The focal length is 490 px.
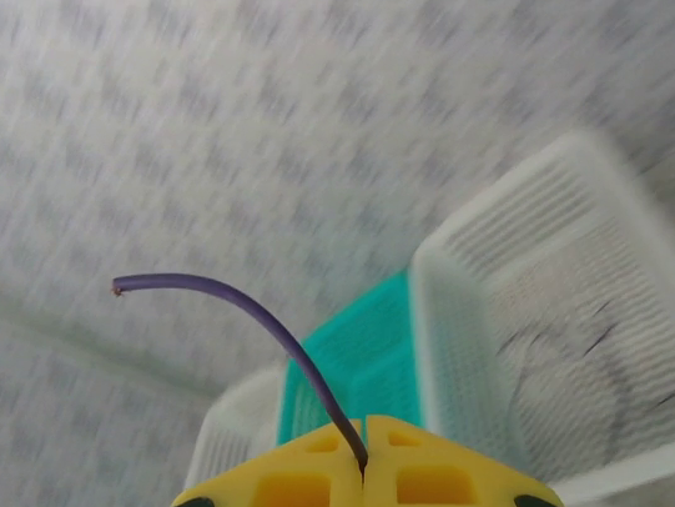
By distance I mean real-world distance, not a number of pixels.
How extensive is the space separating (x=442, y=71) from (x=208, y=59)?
24.1cm

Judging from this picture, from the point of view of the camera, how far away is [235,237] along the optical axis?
0.69 metres

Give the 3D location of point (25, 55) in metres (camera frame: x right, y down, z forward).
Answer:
(-0.326, -0.207, 0.521)

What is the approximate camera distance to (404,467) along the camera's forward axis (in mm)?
71

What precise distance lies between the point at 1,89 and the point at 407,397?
61.0cm

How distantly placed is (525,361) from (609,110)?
0.29 metres

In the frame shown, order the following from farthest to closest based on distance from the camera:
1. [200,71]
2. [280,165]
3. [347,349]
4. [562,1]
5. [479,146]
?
[347,349], [280,165], [479,146], [200,71], [562,1]

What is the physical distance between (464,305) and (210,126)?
37.4cm

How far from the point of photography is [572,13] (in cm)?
45.0

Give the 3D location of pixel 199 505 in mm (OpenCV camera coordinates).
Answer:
(-18, 33, 63)

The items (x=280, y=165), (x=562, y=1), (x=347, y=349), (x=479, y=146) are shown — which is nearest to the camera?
(x=562, y=1)

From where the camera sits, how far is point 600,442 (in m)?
0.43

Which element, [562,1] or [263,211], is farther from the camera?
[263,211]

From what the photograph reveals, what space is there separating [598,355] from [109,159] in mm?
597

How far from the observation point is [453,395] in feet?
1.64

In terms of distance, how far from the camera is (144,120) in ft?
1.85

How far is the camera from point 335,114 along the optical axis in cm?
54.2

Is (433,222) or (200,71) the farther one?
(433,222)

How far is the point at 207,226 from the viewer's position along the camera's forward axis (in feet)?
2.22

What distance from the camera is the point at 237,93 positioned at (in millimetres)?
533

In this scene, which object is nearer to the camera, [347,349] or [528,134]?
[528,134]

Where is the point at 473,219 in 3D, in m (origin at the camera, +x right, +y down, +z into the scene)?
(0.168, -0.042, 0.594)

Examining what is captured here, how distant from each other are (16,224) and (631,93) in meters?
0.80
